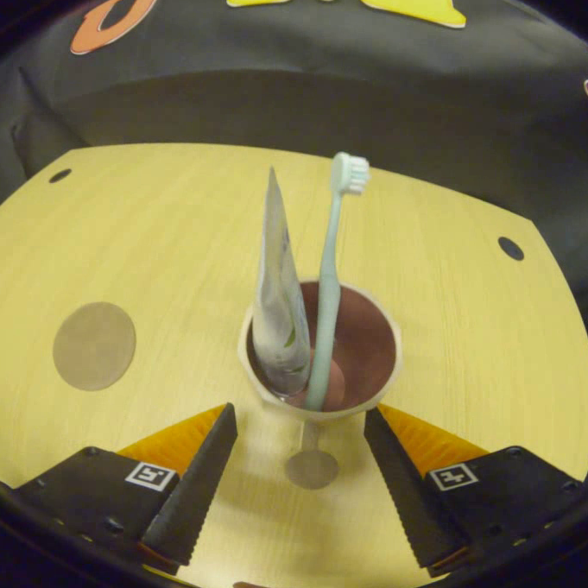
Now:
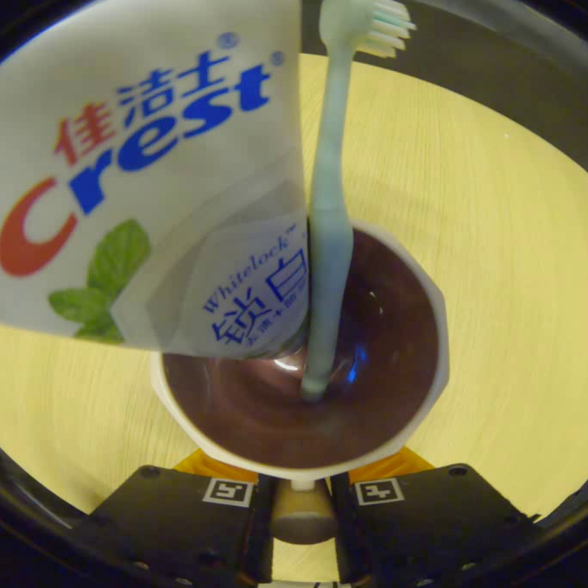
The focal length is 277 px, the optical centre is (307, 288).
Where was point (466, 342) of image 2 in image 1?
[197, 364]
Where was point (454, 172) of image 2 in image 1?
[232, 229]
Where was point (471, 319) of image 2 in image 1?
[203, 344]
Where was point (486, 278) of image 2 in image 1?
[230, 310]
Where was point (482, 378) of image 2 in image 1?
[217, 399]
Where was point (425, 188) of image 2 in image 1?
[193, 247]
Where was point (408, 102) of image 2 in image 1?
[227, 178]
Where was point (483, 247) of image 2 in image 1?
[234, 285]
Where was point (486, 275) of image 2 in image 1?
[230, 308]
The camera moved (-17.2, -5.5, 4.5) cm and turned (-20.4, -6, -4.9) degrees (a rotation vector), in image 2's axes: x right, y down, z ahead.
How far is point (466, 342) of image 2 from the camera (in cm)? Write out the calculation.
Match in image 1: (197, 364)
Lens distortion: too large to triangulate
Depth ≈ 16.2 cm
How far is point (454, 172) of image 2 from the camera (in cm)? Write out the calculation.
Match in image 1: (232, 229)
Lens distortion: too large to triangulate
Depth ≈ 20.0 cm
